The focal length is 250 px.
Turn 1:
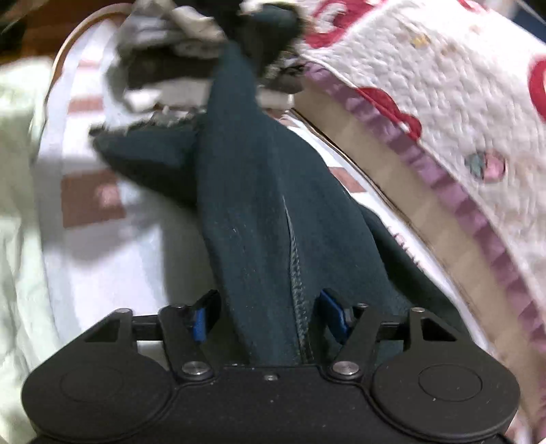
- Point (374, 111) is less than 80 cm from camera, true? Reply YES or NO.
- YES.
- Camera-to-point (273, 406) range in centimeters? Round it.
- 4 cm.
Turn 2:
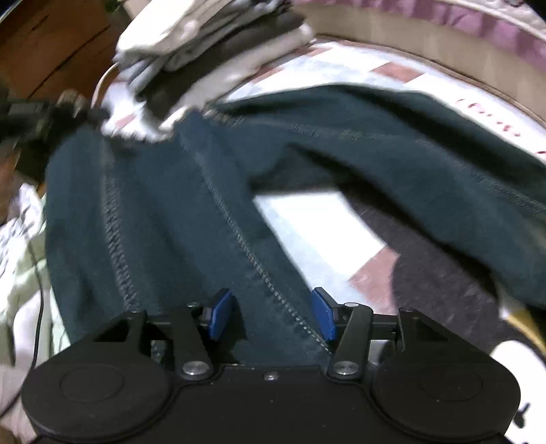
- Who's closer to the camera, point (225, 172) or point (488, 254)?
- Point (488, 254).
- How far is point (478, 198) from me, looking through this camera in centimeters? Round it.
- 15 cm.
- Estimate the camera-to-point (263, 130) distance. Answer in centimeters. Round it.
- 24 cm.
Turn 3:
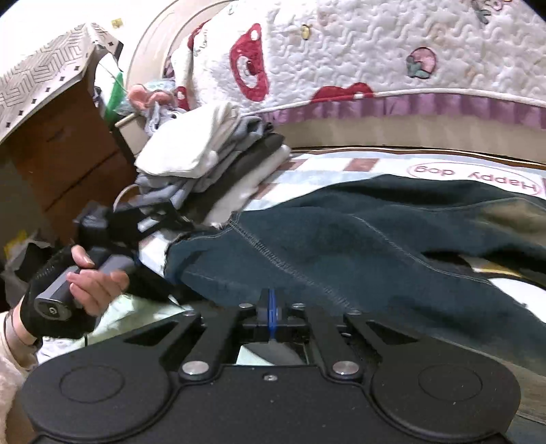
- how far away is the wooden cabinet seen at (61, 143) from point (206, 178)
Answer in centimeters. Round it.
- 58 cm.
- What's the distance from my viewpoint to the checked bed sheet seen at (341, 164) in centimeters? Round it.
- 57 cm.
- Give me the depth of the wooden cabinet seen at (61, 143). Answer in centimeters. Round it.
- 57 cm.
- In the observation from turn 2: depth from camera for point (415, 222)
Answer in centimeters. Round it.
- 18 cm.
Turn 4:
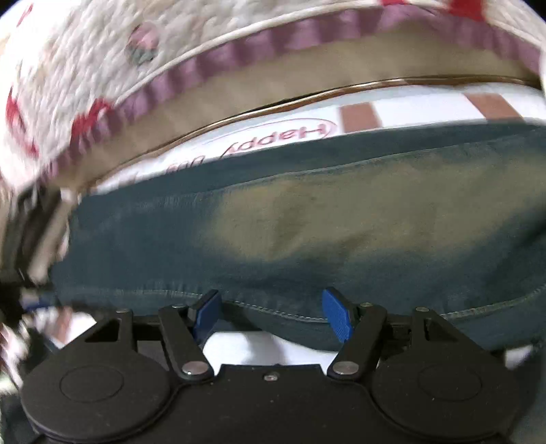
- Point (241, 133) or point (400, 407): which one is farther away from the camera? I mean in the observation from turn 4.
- Point (241, 133).
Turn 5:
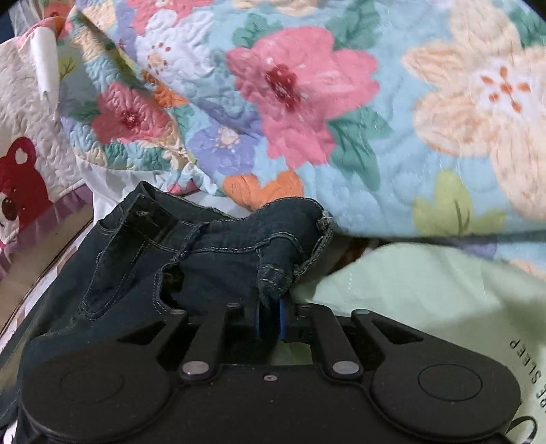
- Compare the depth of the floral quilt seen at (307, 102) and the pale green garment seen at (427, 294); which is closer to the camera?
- The pale green garment.
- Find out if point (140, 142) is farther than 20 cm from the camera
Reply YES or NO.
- YES.
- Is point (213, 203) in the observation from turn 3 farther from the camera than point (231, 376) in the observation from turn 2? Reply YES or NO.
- YES.
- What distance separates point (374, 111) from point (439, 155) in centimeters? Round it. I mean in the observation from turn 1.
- 17 cm.
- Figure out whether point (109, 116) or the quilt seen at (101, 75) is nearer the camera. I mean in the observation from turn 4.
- The quilt seen at (101, 75).
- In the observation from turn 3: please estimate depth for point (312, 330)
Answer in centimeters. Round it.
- 8 cm.
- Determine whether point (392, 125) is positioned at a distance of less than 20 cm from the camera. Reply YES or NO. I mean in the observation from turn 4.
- NO.
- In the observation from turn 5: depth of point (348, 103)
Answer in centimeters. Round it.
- 16 cm.
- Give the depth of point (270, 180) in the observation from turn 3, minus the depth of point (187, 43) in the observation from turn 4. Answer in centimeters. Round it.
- 37 cm.
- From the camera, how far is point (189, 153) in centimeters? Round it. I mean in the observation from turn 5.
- 36 cm.
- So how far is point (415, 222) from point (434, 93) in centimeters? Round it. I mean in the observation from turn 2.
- 24 cm.
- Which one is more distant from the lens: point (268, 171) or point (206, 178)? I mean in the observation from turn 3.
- Point (268, 171).
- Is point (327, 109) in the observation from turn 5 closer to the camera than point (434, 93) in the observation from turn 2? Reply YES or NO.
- YES.
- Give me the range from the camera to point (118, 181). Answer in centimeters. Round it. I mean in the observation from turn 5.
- 44 cm.
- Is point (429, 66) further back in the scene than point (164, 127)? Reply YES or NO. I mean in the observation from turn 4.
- NO.
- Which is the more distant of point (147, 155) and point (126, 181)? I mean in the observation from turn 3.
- Point (126, 181).
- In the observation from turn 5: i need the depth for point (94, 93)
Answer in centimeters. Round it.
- 36 cm.
